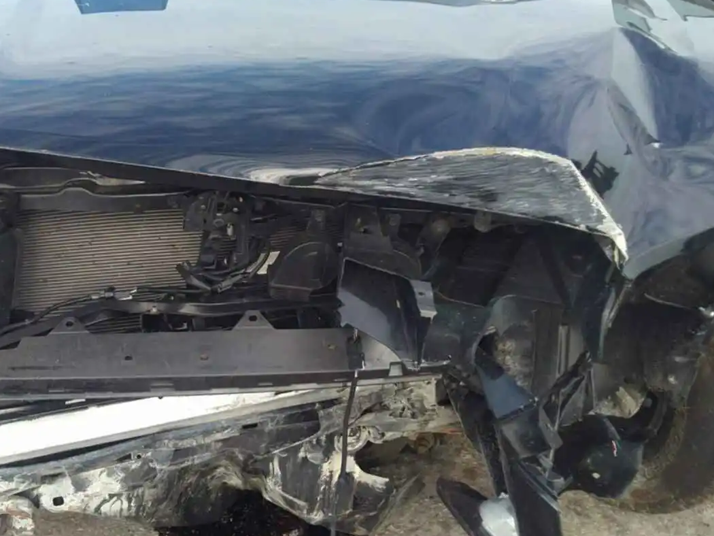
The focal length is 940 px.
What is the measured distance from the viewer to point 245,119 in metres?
1.64

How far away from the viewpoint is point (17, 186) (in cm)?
173

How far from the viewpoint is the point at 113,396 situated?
1.75 metres

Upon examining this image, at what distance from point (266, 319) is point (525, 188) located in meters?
0.64

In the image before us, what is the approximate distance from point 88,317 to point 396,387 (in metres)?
0.66

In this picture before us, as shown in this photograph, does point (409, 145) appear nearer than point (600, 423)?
Yes

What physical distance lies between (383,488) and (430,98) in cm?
89

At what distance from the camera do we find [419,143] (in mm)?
1616

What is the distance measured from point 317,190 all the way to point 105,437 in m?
0.66

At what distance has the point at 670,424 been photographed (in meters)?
2.45

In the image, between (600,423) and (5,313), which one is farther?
(600,423)

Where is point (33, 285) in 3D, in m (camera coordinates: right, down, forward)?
(-0.69, 0.04, 1.93)

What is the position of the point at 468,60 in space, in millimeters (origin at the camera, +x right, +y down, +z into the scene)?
(209, -397, 1842)

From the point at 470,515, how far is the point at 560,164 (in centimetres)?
70

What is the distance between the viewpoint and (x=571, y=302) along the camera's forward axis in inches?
68.4

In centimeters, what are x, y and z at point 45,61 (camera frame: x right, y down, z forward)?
(-60, -40, 176)

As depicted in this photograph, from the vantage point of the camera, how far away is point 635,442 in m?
2.30

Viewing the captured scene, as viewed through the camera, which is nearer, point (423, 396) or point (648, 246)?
point (648, 246)

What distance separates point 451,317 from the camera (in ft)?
5.82

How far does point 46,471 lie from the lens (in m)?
1.83

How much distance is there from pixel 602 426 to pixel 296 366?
2.50ft
